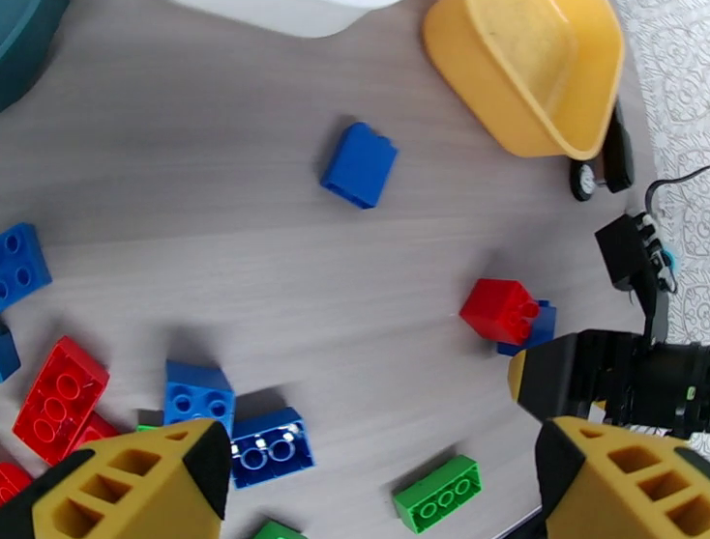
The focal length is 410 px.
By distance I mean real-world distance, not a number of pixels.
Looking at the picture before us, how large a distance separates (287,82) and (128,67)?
95 millimetres

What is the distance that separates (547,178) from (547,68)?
0.387ft

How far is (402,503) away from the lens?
0.240 metres

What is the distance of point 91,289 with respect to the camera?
0.167 meters

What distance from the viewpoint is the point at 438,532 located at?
0.277 meters

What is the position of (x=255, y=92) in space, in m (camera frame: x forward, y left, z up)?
(0.205, 0.056, 0.098)

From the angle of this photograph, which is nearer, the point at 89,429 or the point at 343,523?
the point at 89,429

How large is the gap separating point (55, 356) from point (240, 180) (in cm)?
13.3

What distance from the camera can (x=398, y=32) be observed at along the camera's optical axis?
0.250m

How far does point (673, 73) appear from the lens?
1.384ft

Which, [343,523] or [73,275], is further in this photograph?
[343,523]

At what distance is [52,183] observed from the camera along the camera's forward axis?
0.504 feet

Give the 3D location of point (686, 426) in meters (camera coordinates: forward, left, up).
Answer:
(0.157, -0.191, -0.094)

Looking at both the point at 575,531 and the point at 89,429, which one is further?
the point at 89,429

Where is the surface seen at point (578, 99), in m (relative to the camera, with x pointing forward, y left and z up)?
(0.303, -0.204, 0.154)

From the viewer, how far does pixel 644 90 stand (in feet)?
1.572

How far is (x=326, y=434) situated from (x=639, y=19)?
2.469 ft

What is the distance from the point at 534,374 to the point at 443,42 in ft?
0.725

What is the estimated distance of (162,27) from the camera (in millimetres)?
175

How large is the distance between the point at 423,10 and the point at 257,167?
0.185 meters

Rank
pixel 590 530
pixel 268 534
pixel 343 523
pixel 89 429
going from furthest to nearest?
pixel 343 523
pixel 268 534
pixel 89 429
pixel 590 530

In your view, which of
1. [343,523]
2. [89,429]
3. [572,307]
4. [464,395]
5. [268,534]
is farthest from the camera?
[572,307]

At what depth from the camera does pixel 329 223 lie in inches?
9.01
